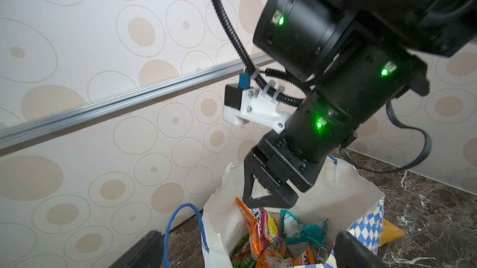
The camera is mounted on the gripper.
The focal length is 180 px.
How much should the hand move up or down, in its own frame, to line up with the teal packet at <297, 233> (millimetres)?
Down 272 millimetres
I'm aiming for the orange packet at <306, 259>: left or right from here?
Right
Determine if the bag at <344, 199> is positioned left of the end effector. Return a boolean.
False
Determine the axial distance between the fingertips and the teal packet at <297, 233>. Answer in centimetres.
20.5 centimetres
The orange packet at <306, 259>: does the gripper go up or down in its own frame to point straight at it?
Down
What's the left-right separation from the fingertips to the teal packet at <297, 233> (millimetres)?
Right 110 millimetres
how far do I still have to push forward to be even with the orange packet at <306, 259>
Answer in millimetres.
133 millimetres
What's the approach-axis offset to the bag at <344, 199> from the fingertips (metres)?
0.198 metres
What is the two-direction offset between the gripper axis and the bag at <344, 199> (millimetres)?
Right 189 millimetres and down 168 millimetres
